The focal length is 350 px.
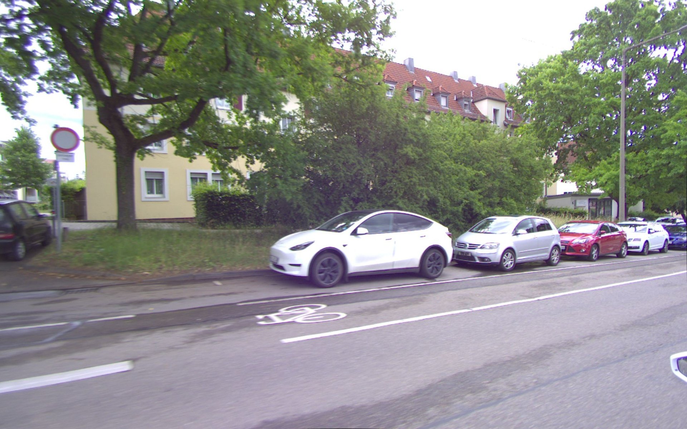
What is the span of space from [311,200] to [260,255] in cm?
308

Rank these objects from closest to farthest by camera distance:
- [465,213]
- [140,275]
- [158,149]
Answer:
[140,275] < [465,213] < [158,149]

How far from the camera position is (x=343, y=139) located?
12.2 metres

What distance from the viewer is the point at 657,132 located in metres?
24.7

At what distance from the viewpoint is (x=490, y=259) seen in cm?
996

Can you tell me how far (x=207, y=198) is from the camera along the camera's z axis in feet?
58.1

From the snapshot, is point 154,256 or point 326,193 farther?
point 326,193

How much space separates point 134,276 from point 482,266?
8975 millimetres

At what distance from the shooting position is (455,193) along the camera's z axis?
13973 millimetres

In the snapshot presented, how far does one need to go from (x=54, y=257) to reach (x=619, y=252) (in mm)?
19039

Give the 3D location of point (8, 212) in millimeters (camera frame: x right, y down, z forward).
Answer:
(-7960, -103, 8298)

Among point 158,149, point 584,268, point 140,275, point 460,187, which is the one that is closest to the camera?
point 140,275

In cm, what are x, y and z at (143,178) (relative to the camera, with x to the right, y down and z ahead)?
(-1227, -227, 2134)

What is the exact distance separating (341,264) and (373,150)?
19.7 feet

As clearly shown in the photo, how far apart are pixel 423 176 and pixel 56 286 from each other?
36.7 ft

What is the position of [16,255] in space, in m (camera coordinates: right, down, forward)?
(-8.01, 0.90, 8.56)

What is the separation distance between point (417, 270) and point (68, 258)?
807 cm

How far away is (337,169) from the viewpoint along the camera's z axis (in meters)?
11.8

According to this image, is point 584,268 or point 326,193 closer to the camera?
point 584,268

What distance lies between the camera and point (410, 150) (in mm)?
11966

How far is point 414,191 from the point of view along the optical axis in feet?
45.8

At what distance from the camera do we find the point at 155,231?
12.1 m

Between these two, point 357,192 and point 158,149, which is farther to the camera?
point 158,149
